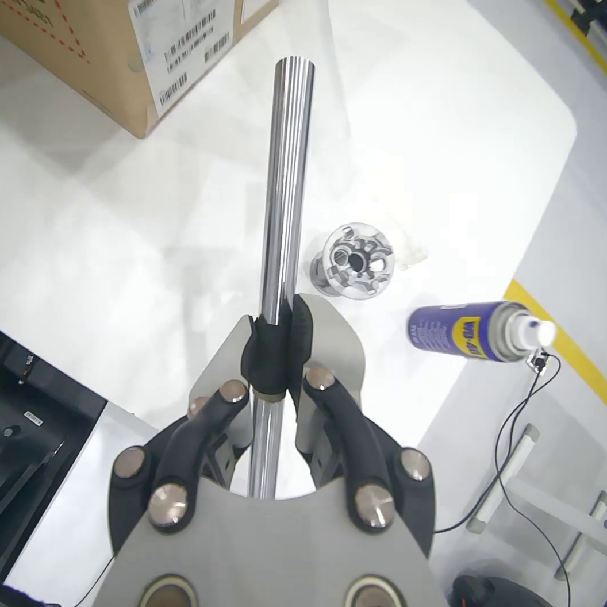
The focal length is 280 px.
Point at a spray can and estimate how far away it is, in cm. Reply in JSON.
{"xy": [503, 331], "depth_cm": 18.5}
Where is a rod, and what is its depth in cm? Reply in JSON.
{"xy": [294, 72], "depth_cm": 10.4}
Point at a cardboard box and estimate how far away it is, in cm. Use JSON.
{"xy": [133, 57], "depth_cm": 16.4}
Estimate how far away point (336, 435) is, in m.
0.07
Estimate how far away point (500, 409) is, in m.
1.03
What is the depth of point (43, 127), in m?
0.22
